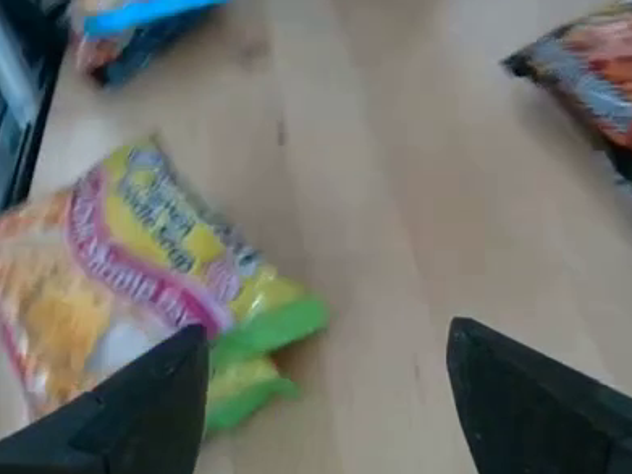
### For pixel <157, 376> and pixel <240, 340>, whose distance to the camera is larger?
Pixel <240, 340>

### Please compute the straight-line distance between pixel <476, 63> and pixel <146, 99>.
24.4 centimeters

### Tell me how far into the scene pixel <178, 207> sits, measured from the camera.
21.8 centimeters

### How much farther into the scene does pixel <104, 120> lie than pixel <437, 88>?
14.6 centimeters

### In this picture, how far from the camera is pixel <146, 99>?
39.1 centimeters

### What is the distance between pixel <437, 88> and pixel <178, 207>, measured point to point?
13.7 centimeters

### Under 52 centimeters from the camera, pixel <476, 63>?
Yes

